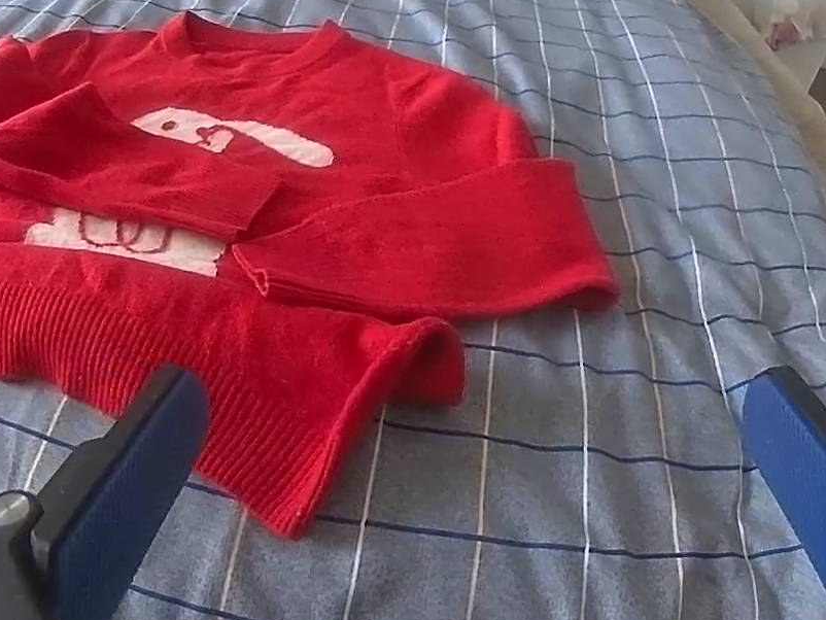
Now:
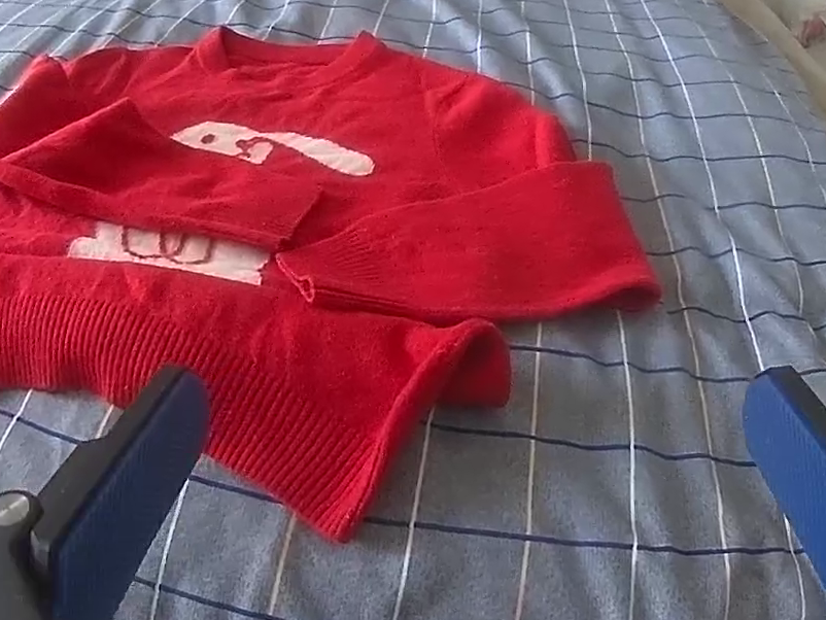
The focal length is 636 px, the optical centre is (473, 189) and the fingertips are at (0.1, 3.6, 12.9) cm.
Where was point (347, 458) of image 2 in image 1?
[299, 455]
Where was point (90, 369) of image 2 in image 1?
[45, 359]
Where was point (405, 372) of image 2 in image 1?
[358, 368]
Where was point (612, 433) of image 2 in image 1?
[566, 434]
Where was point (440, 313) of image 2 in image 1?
[395, 310]
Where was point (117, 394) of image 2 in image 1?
[71, 385]
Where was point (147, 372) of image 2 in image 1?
[101, 364]
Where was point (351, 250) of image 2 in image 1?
[308, 243]
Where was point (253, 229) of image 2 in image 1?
[211, 219]
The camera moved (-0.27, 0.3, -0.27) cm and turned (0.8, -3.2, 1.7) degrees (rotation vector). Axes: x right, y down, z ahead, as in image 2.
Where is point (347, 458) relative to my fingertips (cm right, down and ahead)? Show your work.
In image 1: (299, 455)
Lens distortion: too large to triangulate
Depth: about 25.1 cm
Right of the camera: about -5.4 cm
Down from the camera: about 11.5 cm
Offset = (right, down, depth) - fingertips = (-5.4, 11.5, 25.1) - (0.1, 3.6, 12.9) = (-5.5, 7.9, 12.2) cm
Would closing now pinch that exact spot? no
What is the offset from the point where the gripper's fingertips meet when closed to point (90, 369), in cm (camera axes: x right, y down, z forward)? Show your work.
In image 1: (45, 359)
Lens distortion: too large to triangulate
Depth: about 25.2 cm
Right of the camera: about -18.1 cm
Down from the camera: about 8.5 cm
Offset = (right, down, depth) - fingertips = (-18.1, 8.5, 25.2) - (0.1, 3.6, 12.9) = (-18.2, 4.9, 12.3) cm
Would closing now pinch that exact spot? no
